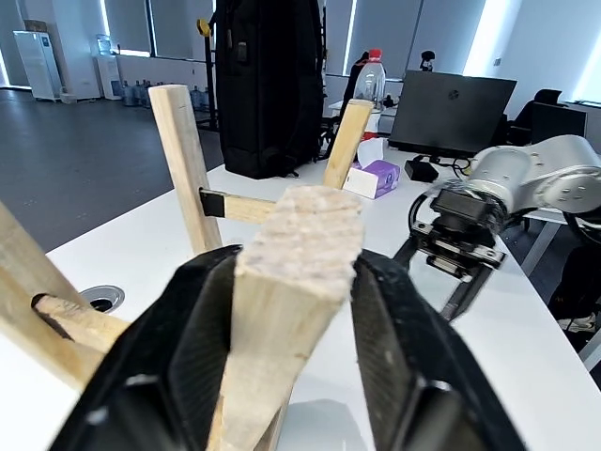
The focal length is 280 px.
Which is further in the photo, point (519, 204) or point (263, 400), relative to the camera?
point (519, 204)

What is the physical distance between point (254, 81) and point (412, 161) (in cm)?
52.0

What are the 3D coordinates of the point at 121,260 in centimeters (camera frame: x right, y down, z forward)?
(-26.0, 2.7, 41.0)

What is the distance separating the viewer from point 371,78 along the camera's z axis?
0.734m

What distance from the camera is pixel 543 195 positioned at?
28.1 centimetres

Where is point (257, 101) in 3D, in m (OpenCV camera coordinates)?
(-0.103, -0.323, 0.659)

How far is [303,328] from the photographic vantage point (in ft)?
0.247

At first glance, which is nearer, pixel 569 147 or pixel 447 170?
pixel 569 147

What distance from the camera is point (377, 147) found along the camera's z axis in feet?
2.339

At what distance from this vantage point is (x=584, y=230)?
30.6cm

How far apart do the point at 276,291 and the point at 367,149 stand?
0.679m

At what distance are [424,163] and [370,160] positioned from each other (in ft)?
0.843

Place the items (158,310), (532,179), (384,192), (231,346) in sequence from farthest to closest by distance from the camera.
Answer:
(384,192), (532,179), (231,346), (158,310)

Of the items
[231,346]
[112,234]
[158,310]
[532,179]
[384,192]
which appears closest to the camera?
[158,310]

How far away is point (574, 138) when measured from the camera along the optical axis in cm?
28.6

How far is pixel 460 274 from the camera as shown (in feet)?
0.901

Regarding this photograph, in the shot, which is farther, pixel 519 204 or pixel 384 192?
pixel 384 192

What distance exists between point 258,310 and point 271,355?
19 mm

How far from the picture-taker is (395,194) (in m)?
0.732

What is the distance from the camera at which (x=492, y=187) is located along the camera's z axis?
0.905 feet

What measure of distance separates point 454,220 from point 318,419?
215mm

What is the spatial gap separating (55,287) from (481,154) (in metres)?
0.394

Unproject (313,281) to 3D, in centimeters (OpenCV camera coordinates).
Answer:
(0.3, 1.0, 6.9)
